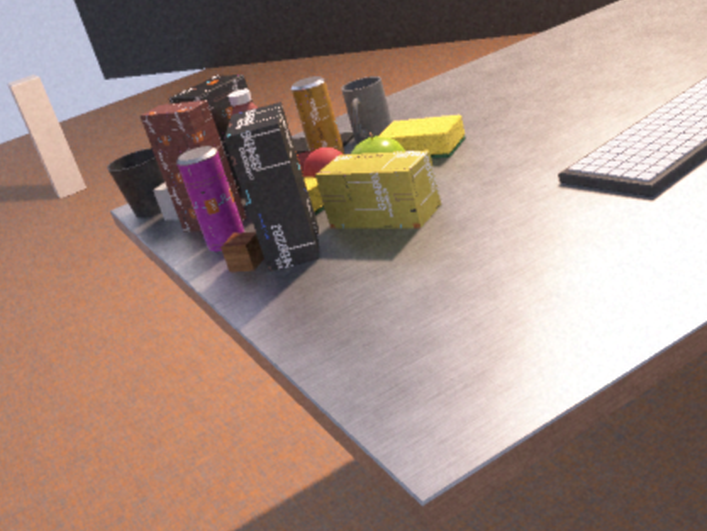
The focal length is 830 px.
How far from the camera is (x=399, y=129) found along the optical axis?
1247 millimetres

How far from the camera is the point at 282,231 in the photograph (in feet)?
3.233

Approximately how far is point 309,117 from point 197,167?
0.271 meters

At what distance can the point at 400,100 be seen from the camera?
4.991ft

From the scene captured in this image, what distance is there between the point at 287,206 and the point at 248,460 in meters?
0.911

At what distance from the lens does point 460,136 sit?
4.038ft

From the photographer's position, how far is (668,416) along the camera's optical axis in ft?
5.024

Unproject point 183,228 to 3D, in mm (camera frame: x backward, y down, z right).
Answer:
(-1200, -54, -246)

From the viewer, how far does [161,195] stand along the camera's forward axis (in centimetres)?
124.4

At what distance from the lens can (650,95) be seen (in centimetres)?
121.6

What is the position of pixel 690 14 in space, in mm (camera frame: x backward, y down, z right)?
(-1547, -472, 635)

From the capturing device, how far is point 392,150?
1.101 m

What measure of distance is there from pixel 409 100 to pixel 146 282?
1.463 meters

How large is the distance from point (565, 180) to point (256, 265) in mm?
395

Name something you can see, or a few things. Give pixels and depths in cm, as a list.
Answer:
- box (273, 185): 96.0 cm
- mug (367, 107): 131.4 cm
- sponge (428, 134): 119.5 cm
- keyboard (690, 126): 103.6 cm
